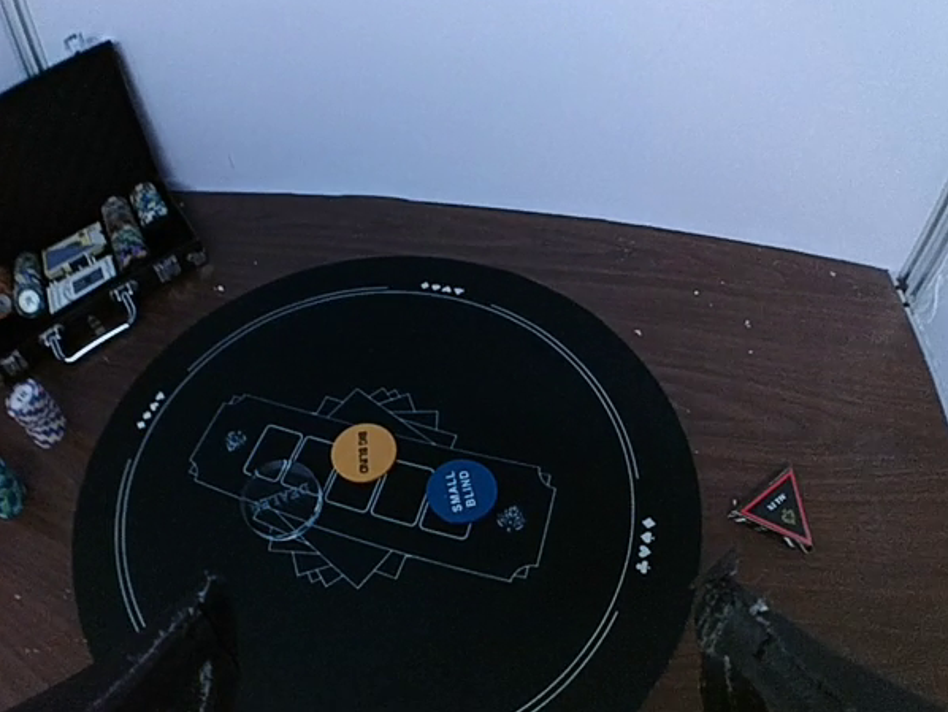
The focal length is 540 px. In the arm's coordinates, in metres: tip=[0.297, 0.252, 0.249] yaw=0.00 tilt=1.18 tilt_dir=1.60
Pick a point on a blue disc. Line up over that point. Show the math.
Blue disc: at (462, 486)
Going straight down, the gripper lands at: (494, 706)
Offset right in the image ≈ -0.018 m
Offset up in the image ≈ 0.149 m
Image right, in the arm's axes = (cos(yaw), sin(yaw)) = (cos(0.00), sin(0.00)) = (1.000, 0.000)
Image up, in the arm's axes = (-sin(yaw), cos(yaw)) = (0.000, 1.000)
Move = offset right × image right + offset up × image up = -0.018 × (1.000, 0.000) + 0.149 × (0.000, 1.000) = (-0.018, 0.149) m
Goal = tip + move = (0.297, 0.252) + (-0.018, 0.149) = (0.279, 0.401) m
Distance to move = √((-0.018)² + 0.149²) = 0.150 m
Lined up before moving (within 0.02 m)? 0.150 ≥ 0.02, so no
